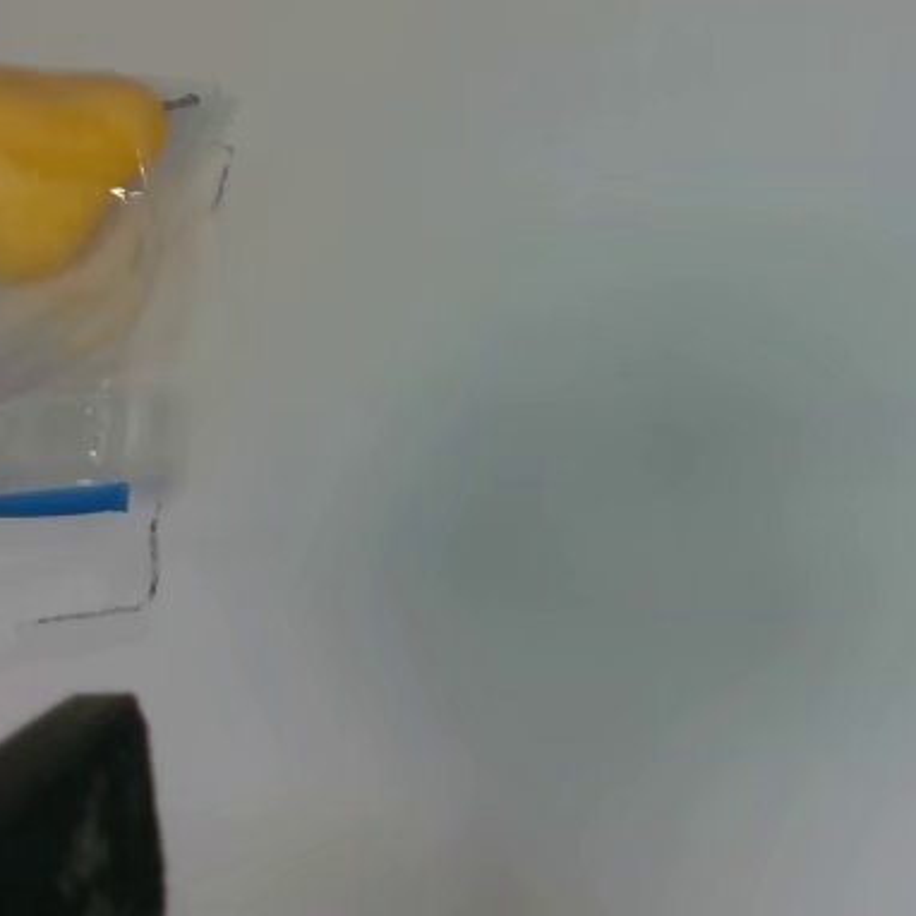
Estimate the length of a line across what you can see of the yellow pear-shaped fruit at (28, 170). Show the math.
Physical span: about 8.2 cm
Edge pixels: (28, 70), (28, 279)
Apparent span = 279 - 70 = 209 px
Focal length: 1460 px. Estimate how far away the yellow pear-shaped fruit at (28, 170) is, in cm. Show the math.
Distance = focal length * physical span / apparent span = 1460 * 8.2 / 209 = 57.3 cm
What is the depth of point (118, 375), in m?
0.514
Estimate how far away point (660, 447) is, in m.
0.488
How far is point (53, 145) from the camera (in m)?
0.533
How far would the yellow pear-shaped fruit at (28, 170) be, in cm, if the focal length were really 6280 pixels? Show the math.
Distance = focal length * physical span / apparent span = 6280 * 8.2 / 209 = 246.4 cm
